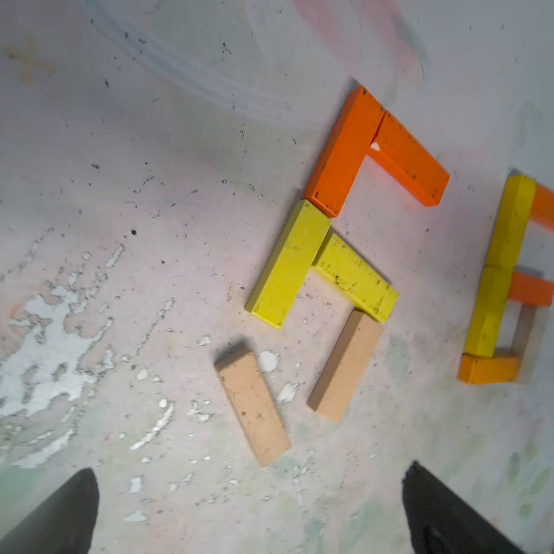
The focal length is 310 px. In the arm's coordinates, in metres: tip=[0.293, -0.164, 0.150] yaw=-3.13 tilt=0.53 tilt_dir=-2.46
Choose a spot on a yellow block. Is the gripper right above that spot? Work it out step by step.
Yellow block: pixel (304, 233)
Where the gripper would land: (168, 342)
Offset right in the image ≈ 0.100 m
Offset up in the image ≈ 0.071 m
Image right, in the arm's axes = (cos(yaw), sin(yaw)) = (cos(-3.13), sin(-3.13)) = (-1.000, -0.012)
Image up, in the arm's axes = (-sin(yaw), cos(yaw)) = (0.012, -1.000)
Move = offset right * image right + offset up * image up = 0.100 * (-1.000, -0.012) + 0.071 * (0.012, -1.000) = (-0.099, -0.072) m
New position = tip + move = (0.293, -0.164) + (-0.099, -0.072) = (0.194, -0.236) m
Length of the move = sqrt((-0.099)^2 + (-0.072)^2) = 0.122 m
Lined up (within 0.02 m)? 0.122 >= 0.02, so no
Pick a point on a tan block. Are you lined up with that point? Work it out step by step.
Tan block: pixel (340, 376)
Where the gripper would land: (168, 342)
Offset right in the image ≈ 0.141 m
Offset up in the image ≈ -0.041 m
Image right, in the arm's axes = (cos(yaw), sin(yaw)) = (cos(-3.13), sin(-3.13)) = (-1.000, -0.012)
Image up, in the arm's axes = (-sin(yaw), cos(yaw)) = (0.012, -1.000)
Move = offset right * image right + offset up * image up = 0.141 * (-1.000, -0.012) + (-0.041) * (0.012, -1.000) = (-0.141, 0.039) m
New position = tip + move = (0.293, -0.164) + (-0.141, 0.039) = (0.152, -0.125) m
Length of the move = sqrt((-0.141)^2 + 0.039^2) = 0.146 m
Lined up (within 0.02 m)? 0.146 >= 0.02, so no
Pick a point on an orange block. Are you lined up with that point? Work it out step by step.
Orange block: pixel (362, 112)
Where the gripper would land: (168, 342)
Offset right in the image ≈ 0.149 m
Offset up in the image ≈ 0.157 m
Image right, in the arm's axes = (cos(yaw), sin(yaw)) = (cos(-3.13), sin(-3.13)) = (-1.000, -0.012)
Image up, in the arm's axes = (-sin(yaw), cos(yaw)) = (0.012, -1.000)
Move = offset right * image right + offset up * image up = 0.149 * (-1.000, -0.012) + 0.157 * (0.012, -1.000) = (-0.147, -0.159) m
New position = tip + move = (0.293, -0.164) + (-0.147, -0.159) = (0.146, -0.323) m
Length of the move = sqrt((-0.147)^2 + (-0.159)^2) = 0.217 m
Lined up (within 0.02 m)? 0.217 >= 0.02, so no
